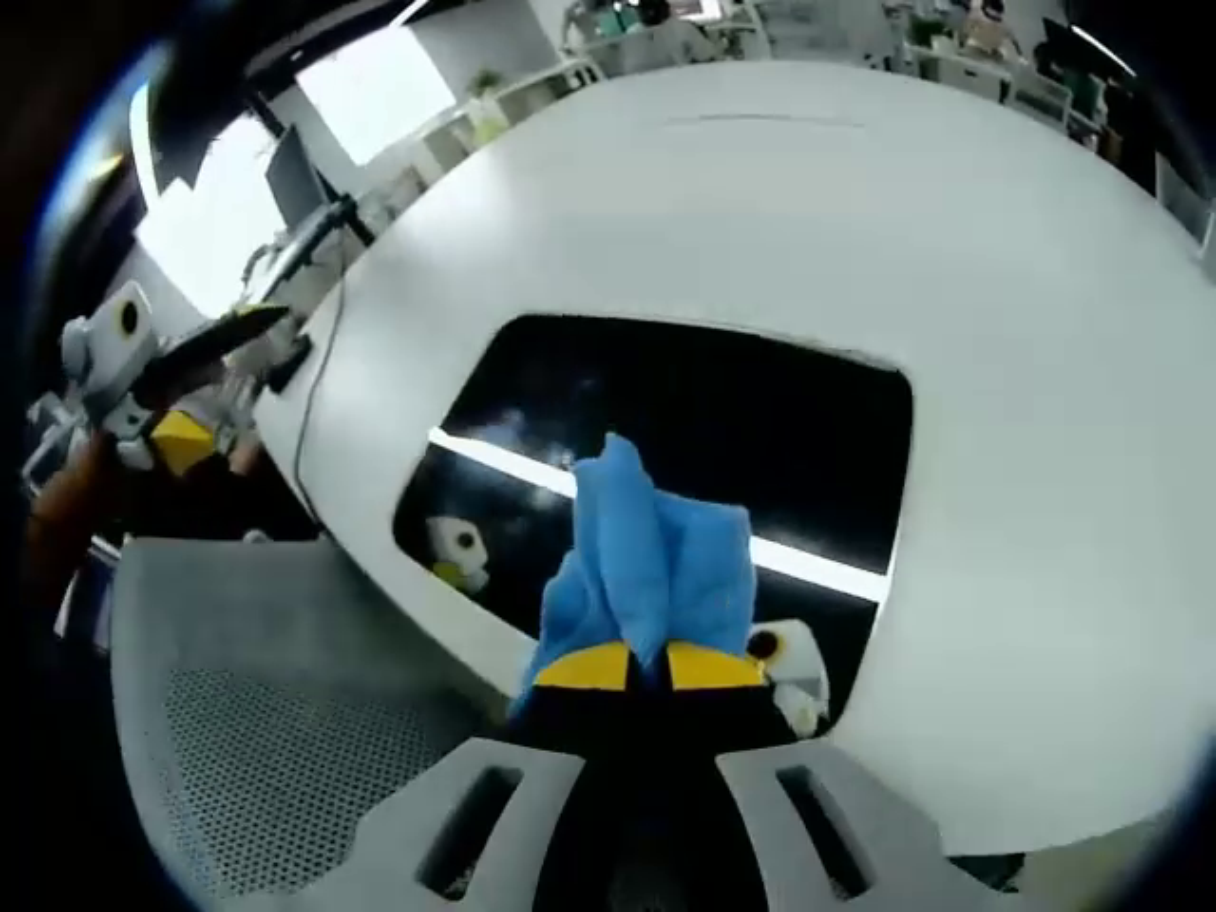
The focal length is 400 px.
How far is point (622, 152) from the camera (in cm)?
35.0
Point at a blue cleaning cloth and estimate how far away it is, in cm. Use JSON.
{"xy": [656, 570], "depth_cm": 11.1}
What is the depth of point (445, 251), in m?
0.35
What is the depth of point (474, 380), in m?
0.22
